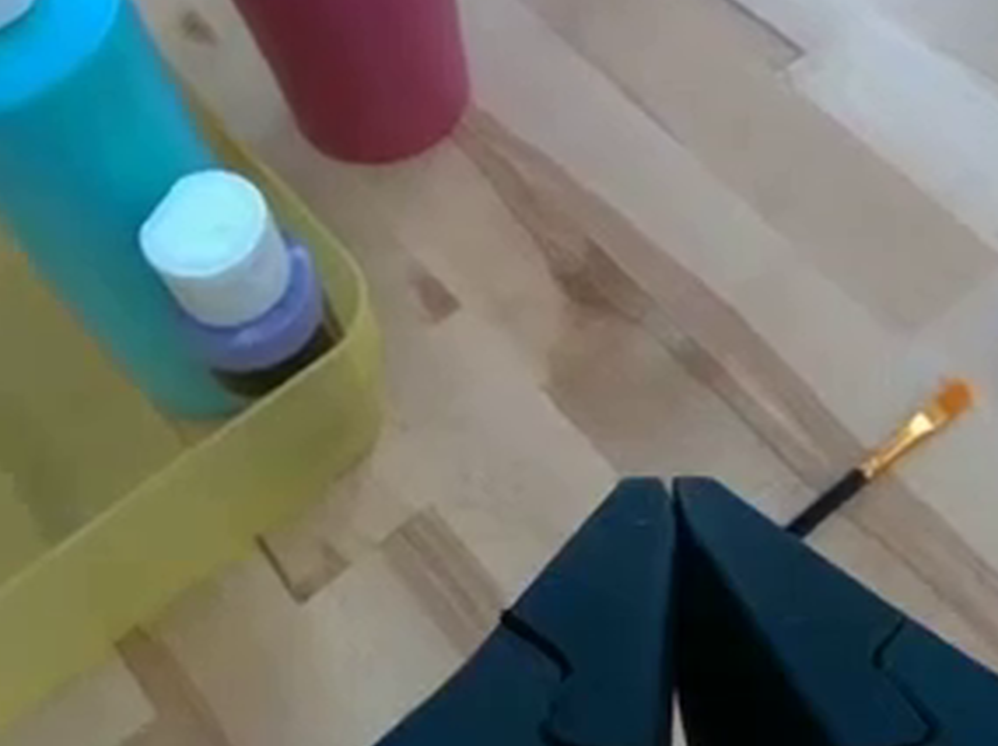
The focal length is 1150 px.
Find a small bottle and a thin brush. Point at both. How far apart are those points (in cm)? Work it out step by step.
Small bottle: at (243, 278), depth ≈ 23.3 cm
Thin brush: at (957, 401), depth ≈ 31.5 cm
Gap in the image plane ≈ 17.5 cm
Depth gap = 31.5 − 23.3 = 8.2 cm
Total distance = √(gap in the image plane² + depth gap²) = √(17.5² + 8.2²) = 19.3 cm
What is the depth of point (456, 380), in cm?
32.9
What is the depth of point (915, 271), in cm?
33.7
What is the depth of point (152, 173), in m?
0.234
